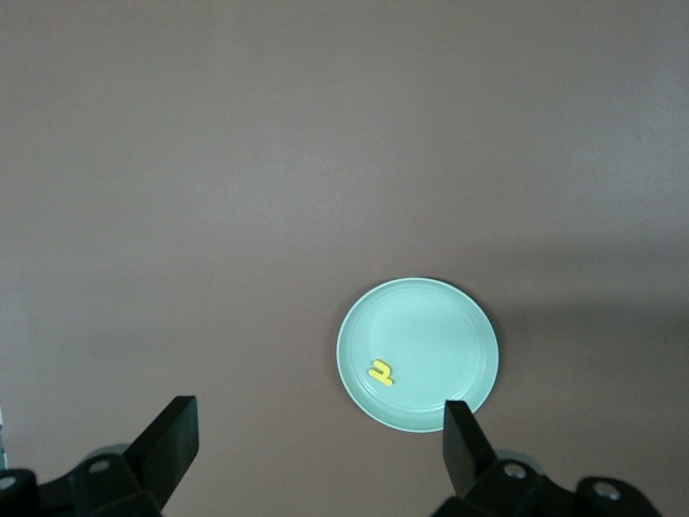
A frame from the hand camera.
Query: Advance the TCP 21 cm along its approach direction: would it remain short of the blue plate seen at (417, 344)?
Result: Yes
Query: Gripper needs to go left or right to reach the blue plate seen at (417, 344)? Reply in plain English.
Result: To reach the blue plate seen at (417, 344), the hand has to go right.
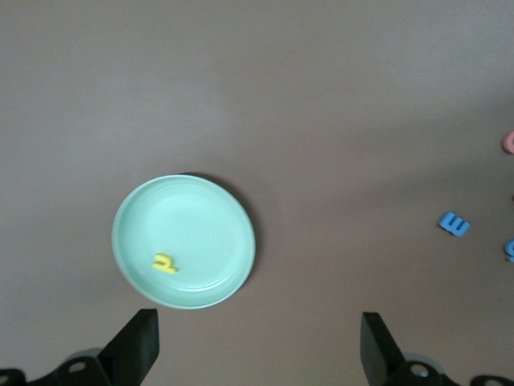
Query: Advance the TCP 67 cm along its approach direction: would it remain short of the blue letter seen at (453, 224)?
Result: No
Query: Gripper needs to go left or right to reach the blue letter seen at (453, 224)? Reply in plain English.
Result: To reach the blue letter seen at (453, 224), the hand has to go right.
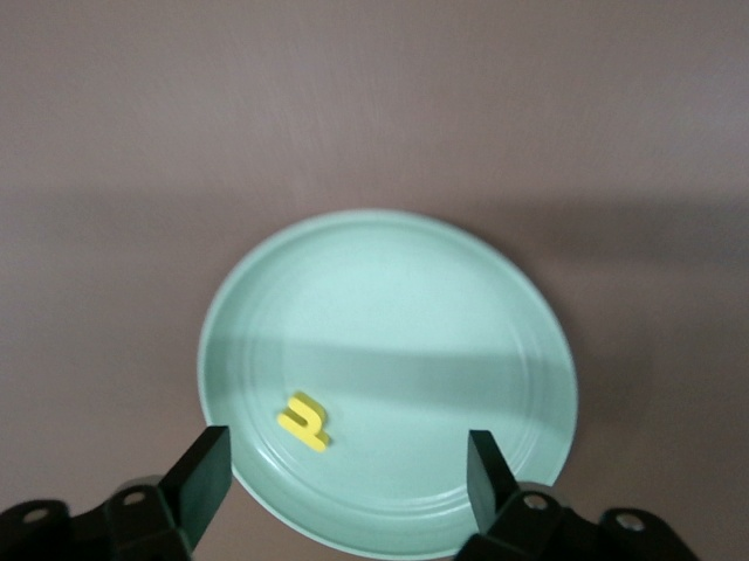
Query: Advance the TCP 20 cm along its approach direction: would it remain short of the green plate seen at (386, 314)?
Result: No
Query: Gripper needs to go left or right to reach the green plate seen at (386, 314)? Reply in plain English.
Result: To reach the green plate seen at (386, 314), the hand has to go right.
